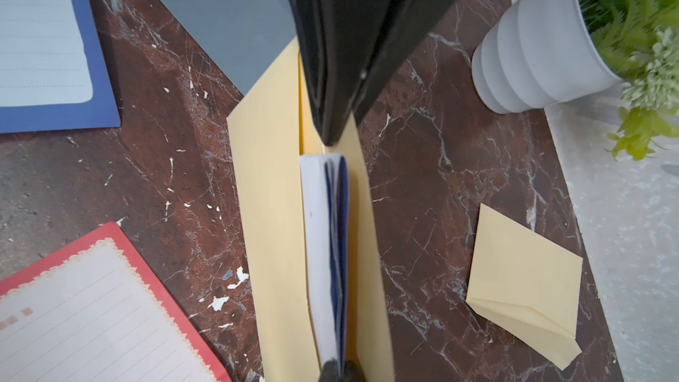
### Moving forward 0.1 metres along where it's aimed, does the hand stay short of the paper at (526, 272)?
yes

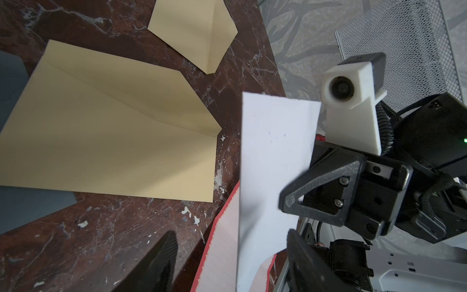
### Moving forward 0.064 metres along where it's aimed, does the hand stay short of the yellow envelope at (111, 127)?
yes

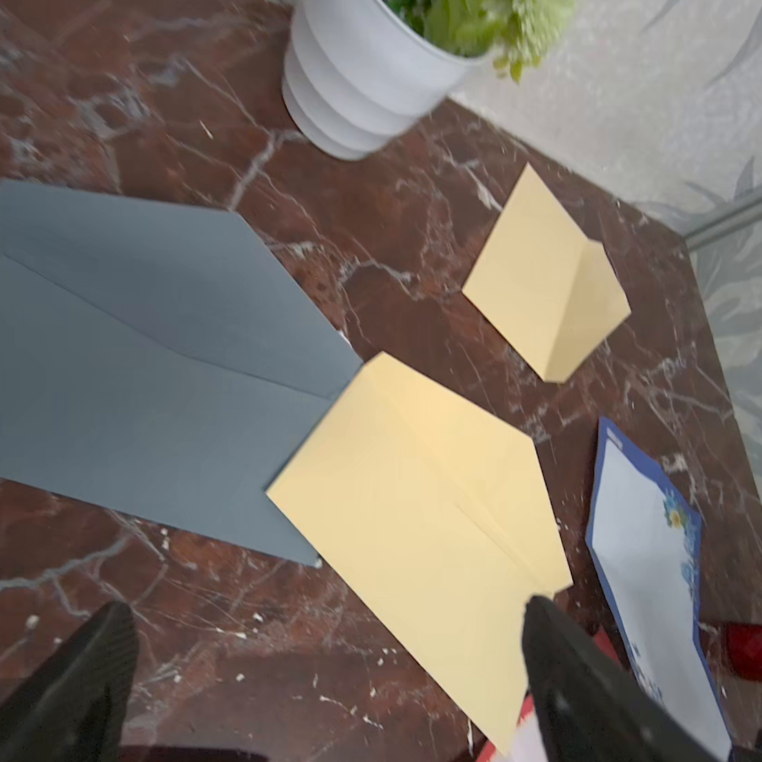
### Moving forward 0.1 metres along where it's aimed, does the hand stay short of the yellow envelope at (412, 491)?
yes

